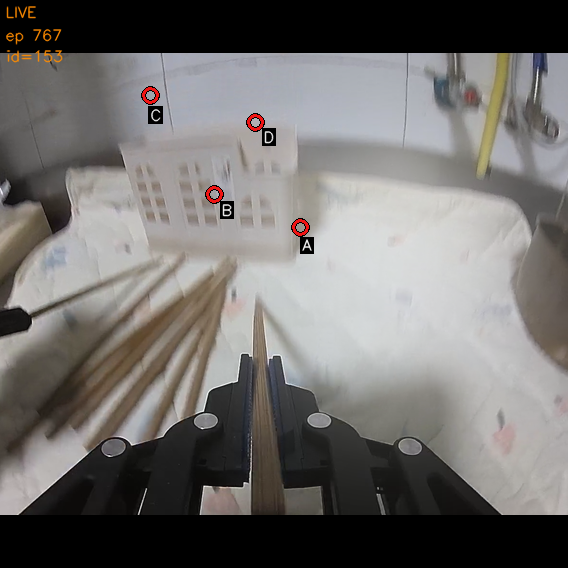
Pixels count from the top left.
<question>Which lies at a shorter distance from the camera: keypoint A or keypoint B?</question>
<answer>Keypoint B.</answer>
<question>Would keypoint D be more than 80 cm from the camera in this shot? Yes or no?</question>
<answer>No.</answer>
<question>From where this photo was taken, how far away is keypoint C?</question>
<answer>34.1 cm.</answer>
